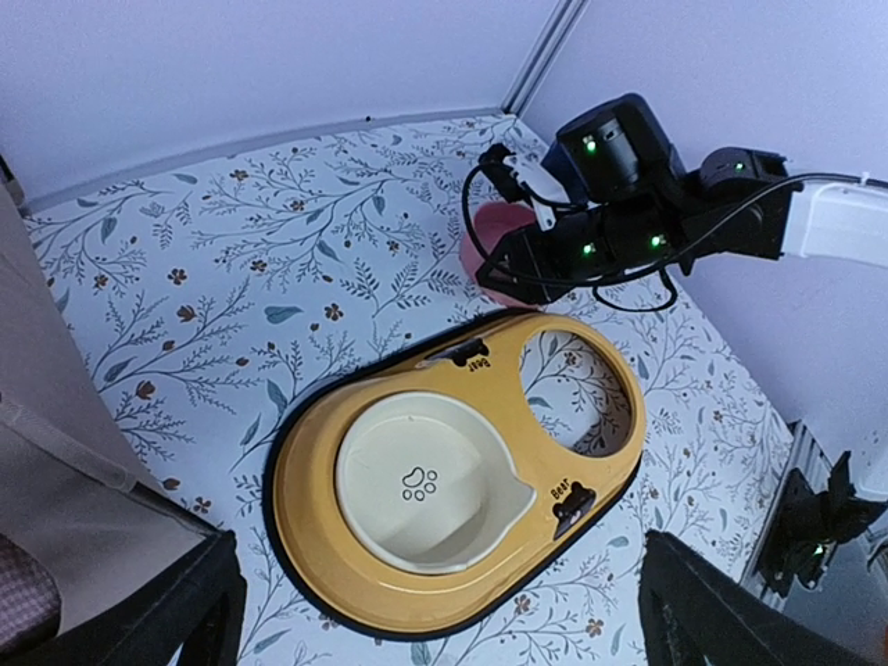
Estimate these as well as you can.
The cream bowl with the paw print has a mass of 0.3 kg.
Prompt: how far in front of the tool tip is the yellow feeder tray at (x=576, y=401), along the approach
Response: 311 mm

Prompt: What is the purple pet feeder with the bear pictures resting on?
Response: The feeder is yellow, not purple; it's on a floral-patterned surface.

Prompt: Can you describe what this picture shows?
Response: A robot arm holds its gripper near a pink object on a floral-patterned surface, beside a yellow pet feeder with a cream bowl in one of its two openings.

Prompt: How much lateral travel brings the tool tip in line with the yellow feeder tray at (x=576, y=401)?
Response: 132 mm to the right

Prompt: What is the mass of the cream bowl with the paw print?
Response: The cream bowl has a mass of 0.3 kg.

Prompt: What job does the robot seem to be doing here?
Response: It seems to be handling the pink bowl-like object, perhaps to fit it into the empty opening of the pet feeder.

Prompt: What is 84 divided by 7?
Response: It's 12.

